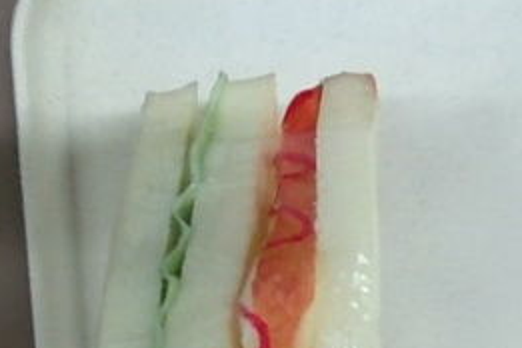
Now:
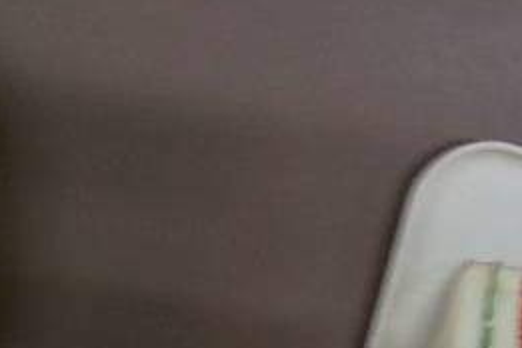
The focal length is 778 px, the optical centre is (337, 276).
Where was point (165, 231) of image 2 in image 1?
out of view
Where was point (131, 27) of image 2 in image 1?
out of view
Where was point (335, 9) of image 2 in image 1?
out of view
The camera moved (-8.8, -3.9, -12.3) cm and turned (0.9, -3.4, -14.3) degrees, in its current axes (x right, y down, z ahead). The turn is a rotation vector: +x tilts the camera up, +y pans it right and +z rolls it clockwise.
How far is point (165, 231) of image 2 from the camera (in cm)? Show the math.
Same point in image 1: out of view, so can't triangulate
Estimated depth ≈ 34.6 cm
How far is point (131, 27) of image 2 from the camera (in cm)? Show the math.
Same point in image 1: out of view, so can't triangulate
Estimated depth ≈ 32.5 cm
